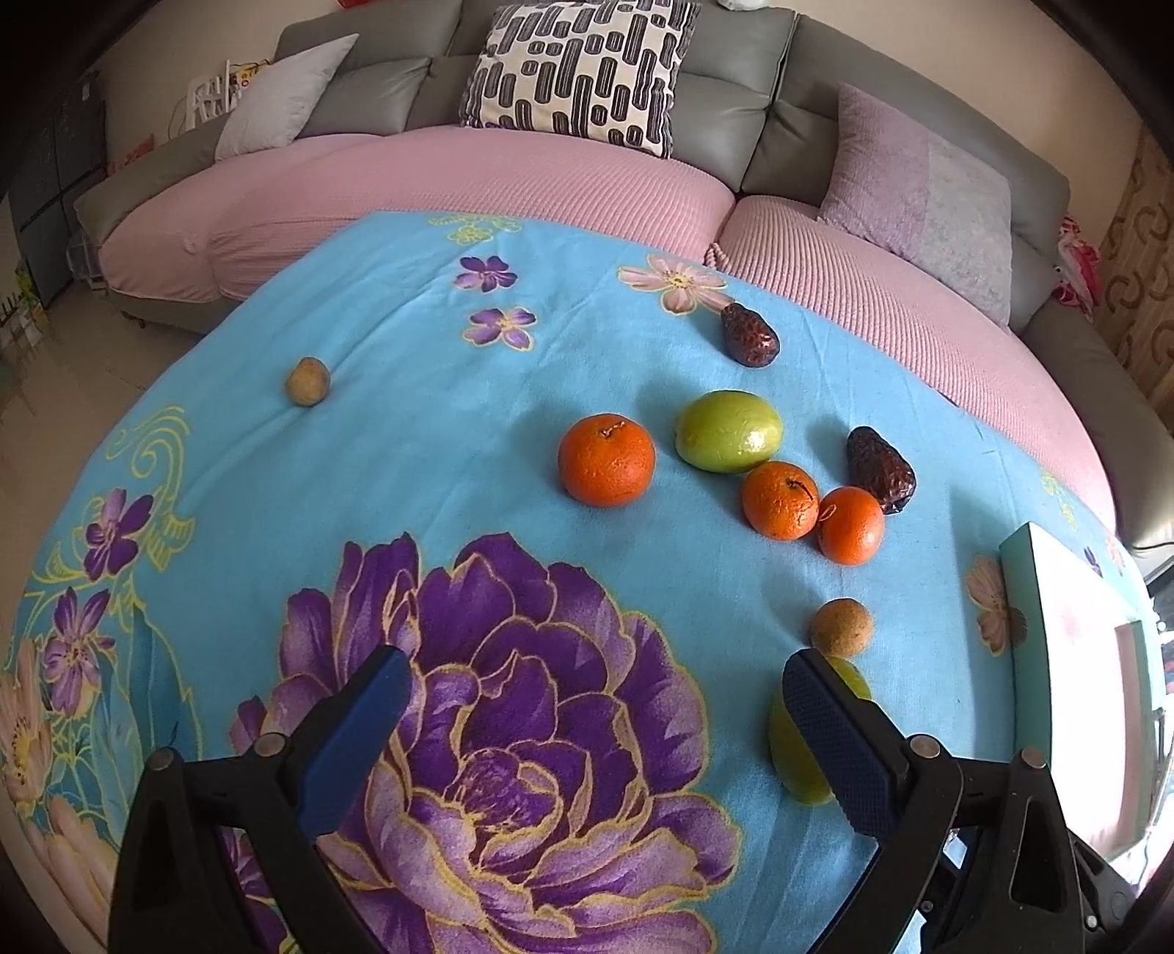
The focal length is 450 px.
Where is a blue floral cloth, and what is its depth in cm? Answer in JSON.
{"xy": [572, 787], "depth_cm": 12.3}
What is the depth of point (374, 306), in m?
0.23
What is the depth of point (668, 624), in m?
0.16
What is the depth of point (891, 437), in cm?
24.9
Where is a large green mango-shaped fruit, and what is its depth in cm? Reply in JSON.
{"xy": [727, 432], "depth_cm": 18.8}
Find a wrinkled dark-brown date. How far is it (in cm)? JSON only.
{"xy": [878, 468], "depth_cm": 19.8}
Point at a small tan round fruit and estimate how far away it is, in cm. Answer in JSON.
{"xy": [841, 624], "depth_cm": 15.1}
